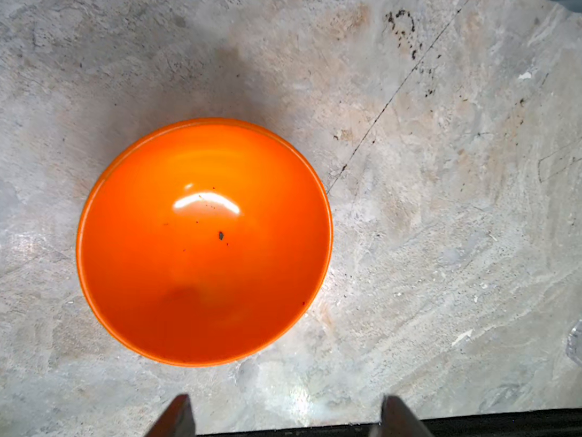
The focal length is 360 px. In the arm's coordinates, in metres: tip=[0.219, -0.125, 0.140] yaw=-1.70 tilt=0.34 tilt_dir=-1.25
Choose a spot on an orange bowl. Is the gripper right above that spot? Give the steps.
Orange bowl: pixel (206, 231)
Where the gripper would land: (215, 229)
Offset right in the picture ≈ -0.005 m
Offset up in the picture ≈ -0.001 m
Picture right, in the arm's axes = (cos(yaw), sin(yaw)) = (cos(-1.70), sin(-1.70)) = (-0.129, -0.992)
Picture up, in the arm's axes = (-sin(yaw), cos(yaw)) = (0.992, -0.129)
Move = offset right × picture right + offset up × picture up = -0.005 × (-0.129, -0.992) + (-0.001) × (0.992, -0.129) = (0.000, 0.005) m
Goal = tip + move = (0.219, -0.125) + (0.000, 0.005) = (0.219, -0.120) m
Distance to move = √(0.000² + 0.005²) = 0.005 m
Lined up (within 0.02 m)? 0.005 < 0.02, so yes
